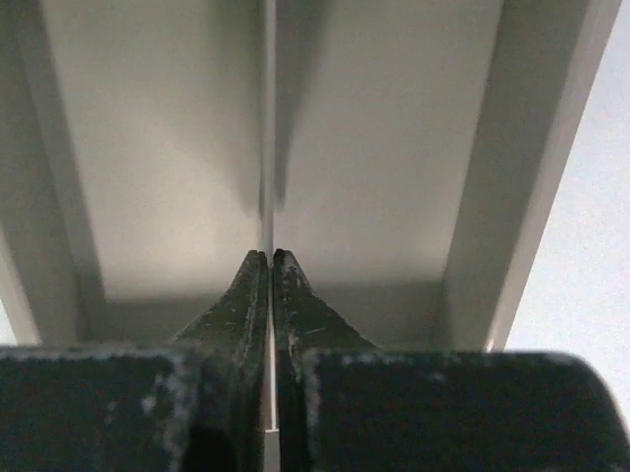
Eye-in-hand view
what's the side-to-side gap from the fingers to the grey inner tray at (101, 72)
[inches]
1.8 inches to the left

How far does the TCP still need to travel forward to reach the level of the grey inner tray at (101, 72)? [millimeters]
around 31 millimeters

